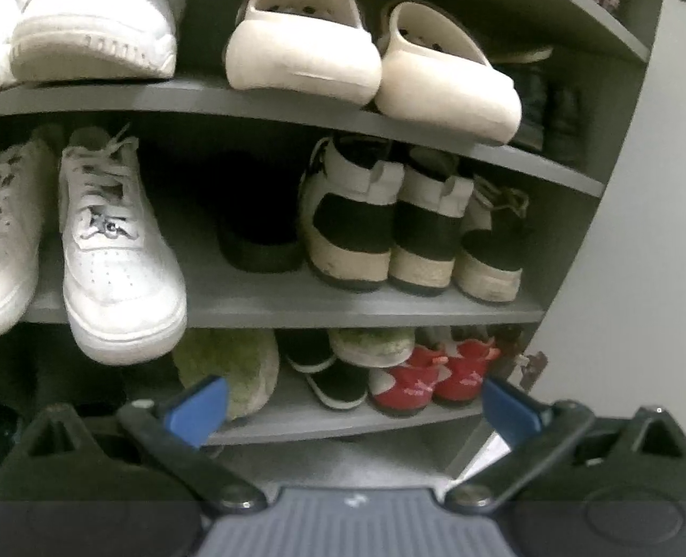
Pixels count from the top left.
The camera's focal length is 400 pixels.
Looking at this photo, is the spot at (64, 89) or the grey shoe cabinet at (309, 307) farther from where the picture was taken? Return JSON. -> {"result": "grey shoe cabinet at (309, 307)"}
What distance is the spot at (204, 87) from the camera at? In cm, please. Return JSON. -> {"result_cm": 22.3}
What distance separates the grey shoe cabinet at (309, 307) from the spot at (345, 67)? In cm, please. Return JSON. -> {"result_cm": 21.4}
How far away from the viewer does the spot at (295, 370) sit? In cm, please. Return JSON. -> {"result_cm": 52.2}
